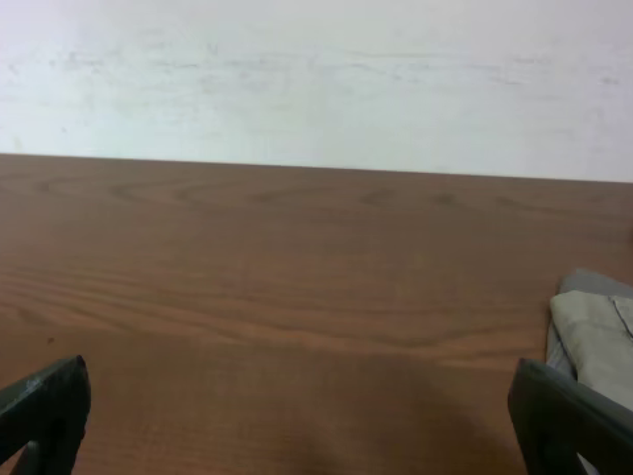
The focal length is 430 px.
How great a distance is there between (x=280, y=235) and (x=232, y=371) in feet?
0.620

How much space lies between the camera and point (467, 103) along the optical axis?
22.01 inches

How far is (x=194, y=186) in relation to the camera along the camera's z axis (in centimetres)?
56.8

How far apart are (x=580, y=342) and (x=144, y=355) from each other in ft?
1.053

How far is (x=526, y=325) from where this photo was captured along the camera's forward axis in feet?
1.165

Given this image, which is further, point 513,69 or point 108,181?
point 108,181

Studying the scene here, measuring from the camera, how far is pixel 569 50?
0.517 m

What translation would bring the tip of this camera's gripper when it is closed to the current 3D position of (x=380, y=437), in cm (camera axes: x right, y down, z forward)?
(4.4, 9.0, 17.3)

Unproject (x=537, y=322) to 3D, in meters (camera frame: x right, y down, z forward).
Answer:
(0.180, 0.070, 0.357)

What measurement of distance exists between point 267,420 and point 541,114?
507mm

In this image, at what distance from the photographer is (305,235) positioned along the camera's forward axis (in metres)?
0.469

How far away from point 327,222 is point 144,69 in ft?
1.120

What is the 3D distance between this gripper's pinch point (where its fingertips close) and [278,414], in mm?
203

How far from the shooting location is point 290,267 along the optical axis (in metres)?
0.419

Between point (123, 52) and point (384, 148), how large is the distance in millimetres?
382

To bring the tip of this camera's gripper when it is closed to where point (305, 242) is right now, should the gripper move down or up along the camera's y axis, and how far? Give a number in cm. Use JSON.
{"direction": "up", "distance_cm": 3.0}

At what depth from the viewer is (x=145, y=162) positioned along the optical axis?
25.10 inches

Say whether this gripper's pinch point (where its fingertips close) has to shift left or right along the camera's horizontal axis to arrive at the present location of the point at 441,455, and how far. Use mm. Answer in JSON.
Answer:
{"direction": "right", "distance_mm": 79}

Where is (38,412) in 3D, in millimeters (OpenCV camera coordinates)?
(-51, 32, 76)

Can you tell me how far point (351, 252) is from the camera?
1.444 feet

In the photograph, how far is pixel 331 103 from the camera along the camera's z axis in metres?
0.577

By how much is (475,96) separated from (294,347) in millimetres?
410

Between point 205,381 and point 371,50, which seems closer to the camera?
point 205,381

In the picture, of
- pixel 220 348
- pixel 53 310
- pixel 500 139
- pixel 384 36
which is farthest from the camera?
pixel 500 139

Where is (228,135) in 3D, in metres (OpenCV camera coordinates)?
(-0.128, -0.148, 0.616)

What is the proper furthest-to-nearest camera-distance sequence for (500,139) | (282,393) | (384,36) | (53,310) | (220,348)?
(500,139) > (384,36) > (53,310) > (220,348) > (282,393)
